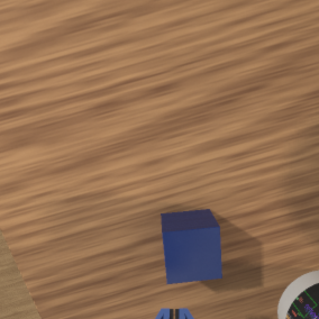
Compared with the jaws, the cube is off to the right.
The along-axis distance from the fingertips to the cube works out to 27 mm.
